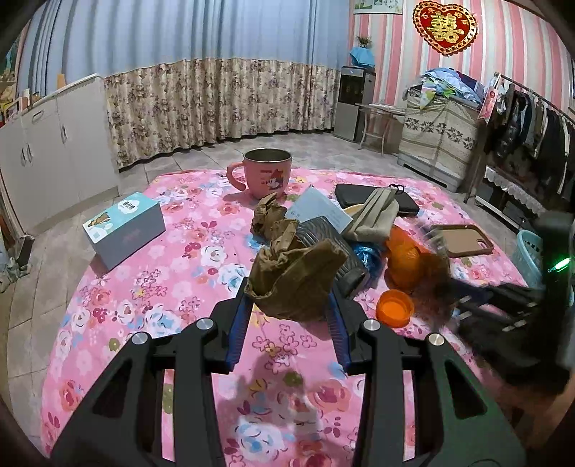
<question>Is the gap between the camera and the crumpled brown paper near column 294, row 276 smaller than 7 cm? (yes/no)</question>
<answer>No.</answer>
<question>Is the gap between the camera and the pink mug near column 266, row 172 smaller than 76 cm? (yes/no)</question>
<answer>Yes.</answer>
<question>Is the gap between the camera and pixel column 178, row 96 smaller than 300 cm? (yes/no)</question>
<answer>Yes.</answer>
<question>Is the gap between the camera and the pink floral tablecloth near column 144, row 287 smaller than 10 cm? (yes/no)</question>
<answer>No.</answer>
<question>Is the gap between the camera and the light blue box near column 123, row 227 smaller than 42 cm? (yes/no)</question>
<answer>Yes.</answer>
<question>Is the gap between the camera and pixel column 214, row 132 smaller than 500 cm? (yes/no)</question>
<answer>Yes.</answer>
